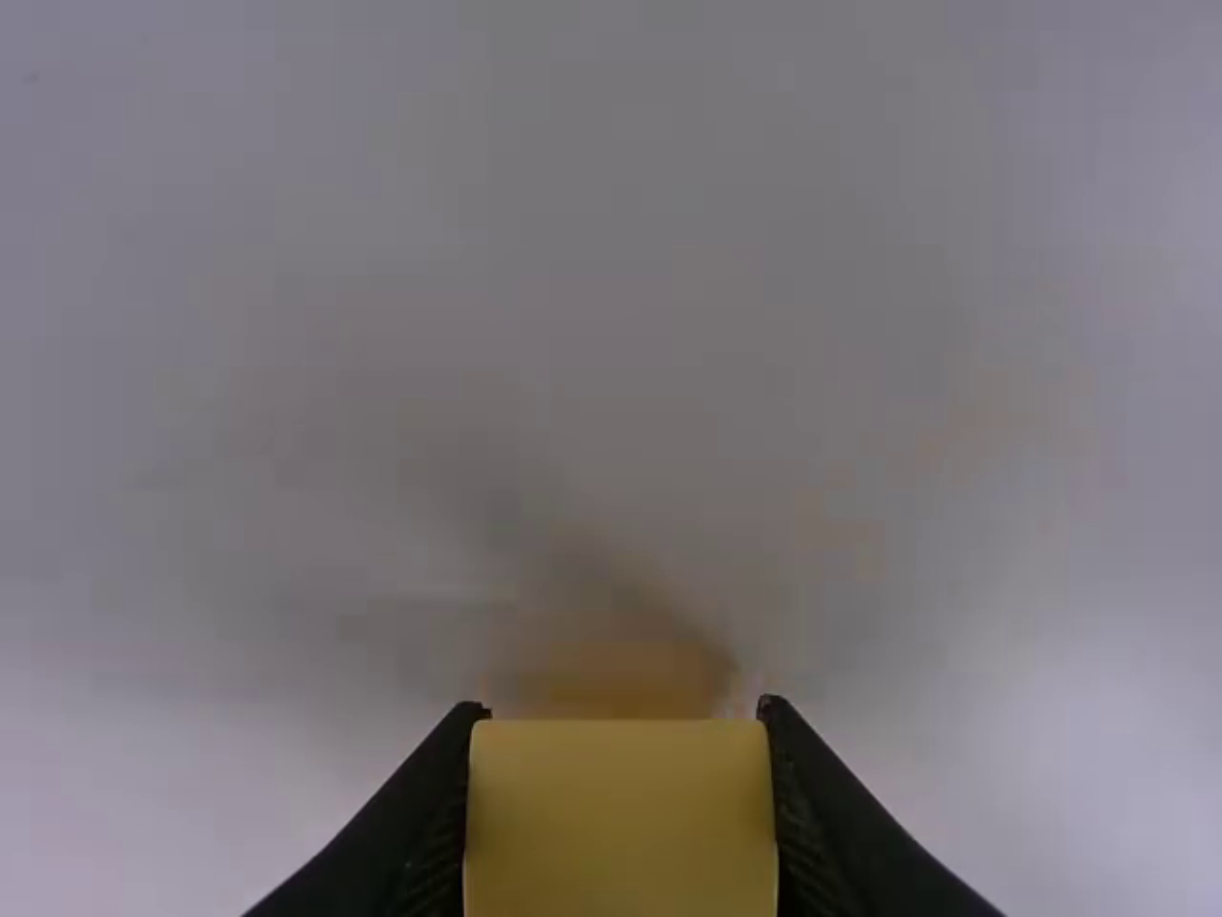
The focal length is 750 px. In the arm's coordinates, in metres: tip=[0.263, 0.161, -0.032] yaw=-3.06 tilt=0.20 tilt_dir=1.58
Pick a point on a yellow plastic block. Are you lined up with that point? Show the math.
Yellow plastic block: pixel (619, 824)
Where the gripper would land: (618, 742)
Error right in the image ≈ 0.001 m
Error up in the image ≈ 0.007 m (as if seen from straight overhead; perspective puts the point's pixel below the landing spot)
Image right, in the arm's axes = (cos(yaw), sin(yaw)) = (cos(-3.06), sin(-3.06)) = (-0.997, -0.082)
Image up, in the arm's axes = (-sin(yaw), cos(yaw)) = (0.082, -0.997)
Move = error right × image right + error up × image up = 0.001 × (-0.997, -0.082) + 0.007 × (0.082, -0.997) = (0.000, -0.007) m
New position = tip + move = (0.263, 0.161) + (0.000, -0.007) = (0.263, 0.154) m
Length of the move = √(0.000² + (-0.007)²) = 0.007 m
Lined up (within 0.02 m)? 0.007 < 0.02, so yes
